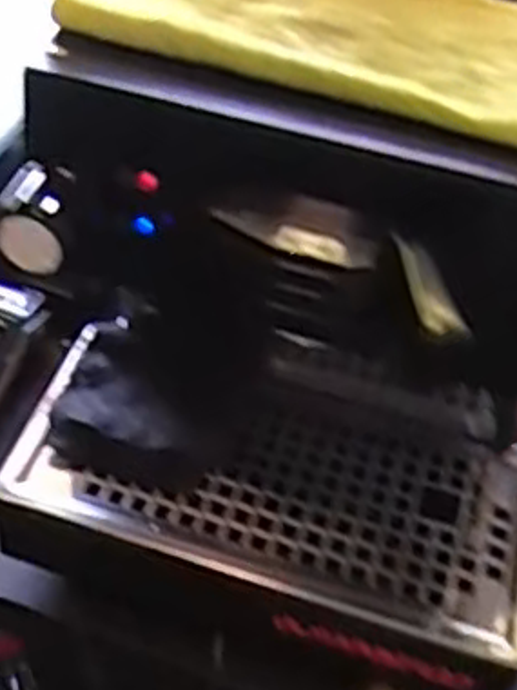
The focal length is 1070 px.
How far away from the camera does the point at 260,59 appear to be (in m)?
0.487

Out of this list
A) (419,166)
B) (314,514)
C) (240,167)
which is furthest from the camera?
(314,514)

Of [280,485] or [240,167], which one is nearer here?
[240,167]

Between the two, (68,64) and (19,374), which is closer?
(68,64)

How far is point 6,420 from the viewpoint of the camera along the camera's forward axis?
770mm

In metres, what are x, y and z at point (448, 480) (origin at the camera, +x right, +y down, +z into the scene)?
(0.121, 0.086, 0.698)

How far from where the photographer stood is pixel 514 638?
2.066 feet

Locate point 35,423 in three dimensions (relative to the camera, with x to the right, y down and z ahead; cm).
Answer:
(-14.5, 5.1, 68.6)

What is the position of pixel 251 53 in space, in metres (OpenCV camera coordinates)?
(-0.004, -0.134, 0.486)

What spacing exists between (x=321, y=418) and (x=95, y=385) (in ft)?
0.504

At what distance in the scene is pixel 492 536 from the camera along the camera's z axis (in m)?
0.673

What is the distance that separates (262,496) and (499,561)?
0.148 meters

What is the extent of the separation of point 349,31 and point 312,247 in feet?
0.443

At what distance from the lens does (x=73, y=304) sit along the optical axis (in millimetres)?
872

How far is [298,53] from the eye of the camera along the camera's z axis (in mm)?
486

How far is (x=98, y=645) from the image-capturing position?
722 mm

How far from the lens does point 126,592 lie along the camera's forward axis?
711 millimetres

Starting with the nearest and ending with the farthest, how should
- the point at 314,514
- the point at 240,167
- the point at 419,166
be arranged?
the point at 419,166 < the point at 240,167 < the point at 314,514

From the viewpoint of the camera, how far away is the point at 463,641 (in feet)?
2.040

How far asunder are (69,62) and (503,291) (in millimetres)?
224

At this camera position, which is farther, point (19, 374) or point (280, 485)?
point (19, 374)

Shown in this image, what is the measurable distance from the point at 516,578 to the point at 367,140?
0.318m

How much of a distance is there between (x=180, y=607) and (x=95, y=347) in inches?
7.24
